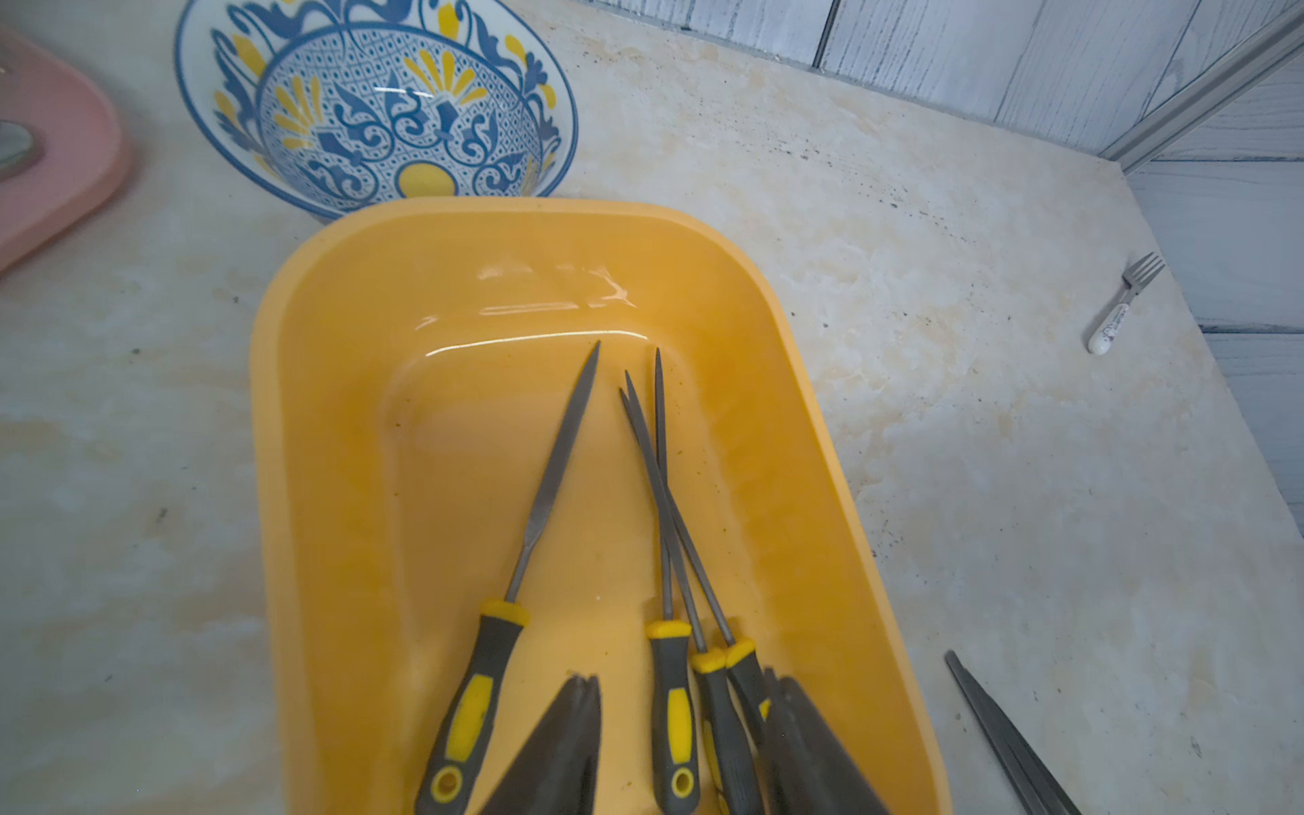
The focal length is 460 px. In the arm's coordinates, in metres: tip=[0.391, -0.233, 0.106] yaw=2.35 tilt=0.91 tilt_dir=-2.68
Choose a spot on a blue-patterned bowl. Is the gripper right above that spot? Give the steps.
Blue-patterned bowl: at (381, 106)
Where the gripper would land: (576, 654)
Offset right in the image: about -0.102 m
Offset up in the image: about 0.204 m
Image right, in the arm's axes = (cos(yaw), sin(yaw)) = (cos(2.35), sin(2.35)) = (-0.703, 0.711)
Image up, in the arm's axes = (-sin(yaw), cos(yaw)) = (-0.711, -0.703)
Move = offset right * image right + offset up * image up = -0.102 * (-0.703, 0.711) + 0.204 * (-0.711, -0.703) = (-0.073, -0.216) m
Goal = tip + move = (0.391, -0.233) + (-0.073, -0.216) = (0.318, -0.449) m
Length of the move = sqrt((-0.073)^2 + (-0.216)^2) = 0.228 m
Lined up (within 0.02 m)? 0.228 >= 0.02, so no
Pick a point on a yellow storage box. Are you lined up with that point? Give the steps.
Yellow storage box: at (282, 424)
Where the gripper would land: (576, 654)
Offset right in the image: about -0.087 m
Offset up in the image: about 0.052 m
Image right, in the arm's axes = (cos(yaw), sin(yaw)) = (cos(2.35), sin(2.35)) = (-0.703, 0.711)
Image up, in the arm's axes = (-sin(yaw), cos(yaw)) = (-0.711, -0.703)
Move = offset right * image right + offset up * image up = -0.087 * (-0.703, 0.711) + 0.052 * (-0.711, -0.703) = (0.024, -0.098) m
Goal = tip + move = (0.391, -0.233) + (0.024, -0.098) = (0.415, -0.331) m
Length of the move = sqrt(0.024^2 + (-0.098)^2) = 0.101 m
Lined up (within 0.02 m)? 0.101 >= 0.02, so no
